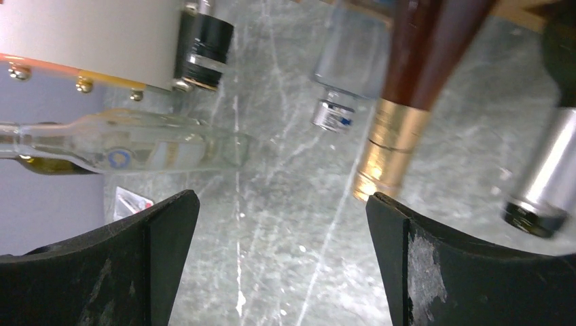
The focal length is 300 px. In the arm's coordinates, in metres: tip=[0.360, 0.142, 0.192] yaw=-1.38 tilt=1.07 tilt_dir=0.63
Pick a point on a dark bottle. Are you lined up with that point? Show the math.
Dark bottle: pixel (541, 204)
Spot straight below the gripper: (400, 186)
Error right in the image ≈ 0.105 m
Error up in the image ≈ -0.004 m
Image right, in the arm's axes = (cos(yaw), sin(yaw)) = (cos(-1.38), sin(-1.38)) = (0.190, -0.982)
Image up, in the arm's axes = (-sin(yaw), cos(yaw)) = (0.982, 0.190)
Move = error right × image right + error up × image up = 0.105 × (0.190, -0.982) + (-0.004) × (0.982, 0.190) = (0.016, -0.104) m
New position = tip + move = (0.360, 0.142) + (0.016, -0.104) = (0.376, 0.038) m
Distance to move = √(0.016² + (-0.104)²) = 0.105 m
Lined up (within 0.02 m)? 0.105 ≥ 0.02, so no
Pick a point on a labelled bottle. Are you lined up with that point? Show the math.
Labelled bottle: pixel (352, 60)
Spot straight below the gripper: (400, 186)
Error right in the image ≈ -0.008 m
Error up in the image ≈ 0.103 m
Image right, in the arm's axes = (cos(yaw), sin(yaw)) = (cos(-1.38), sin(-1.38)) = (0.190, -0.982)
Image up, in the arm's axes = (-sin(yaw), cos(yaw)) = (0.982, 0.190)
Move = error right × image right + error up × image up = -0.008 × (0.190, -0.982) + 0.103 × (0.982, 0.190) = (0.100, 0.027) m
New position = tip + move = (0.360, 0.142) + (0.100, 0.027) = (0.460, 0.169) m
Distance to move = √(0.100² + 0.027²) = 0.104 m
Lined up (within 0.02 m)? 0.104 ≥ 0.02, so no
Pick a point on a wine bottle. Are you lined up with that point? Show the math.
Wine bottle: pixel (121, 140)
Spot straight below the gripper: (400, 186)
Error right in the image ≈ -0.289 m
Error up in the image ≈ 0.055 m
Image right, in the arm's axes = (cos(yaw), sin(yaw)) = (cos(-1.38), sin(-1.38)) = (0.190, -0.982)
Image up, in the arm's axes = (-sin(yaw), cos(yaw)) = (0.982, 0.190)
Move = error right × image right + error up × image up = -0.289 × (0.190, -0.982) + 0.055 × (0.982, 0.190) = (-0.001, 0.294) m
New position = tip + move = (0.360, 0.142) + (-0.001, 0.294) = (0.359, 0.436) m
Distance to move = √((-0.001)² + 0.294²) = 0.294 m
Lined up (within 0.02 m)? 0.294 ≥ 0.02, so no
